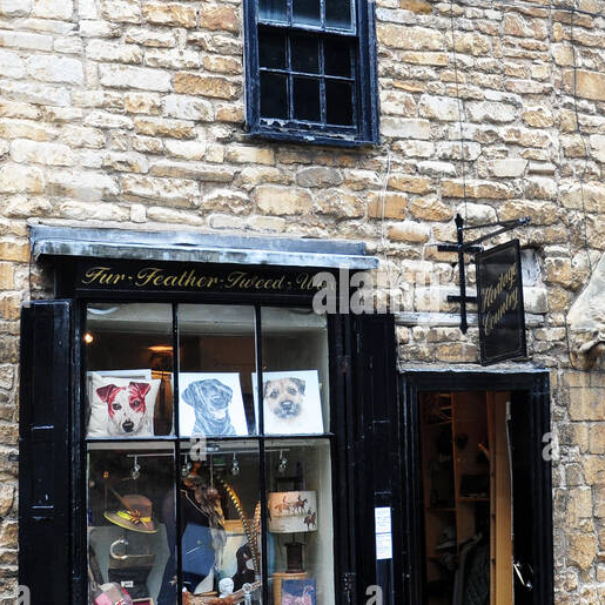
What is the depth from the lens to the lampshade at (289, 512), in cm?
722.7
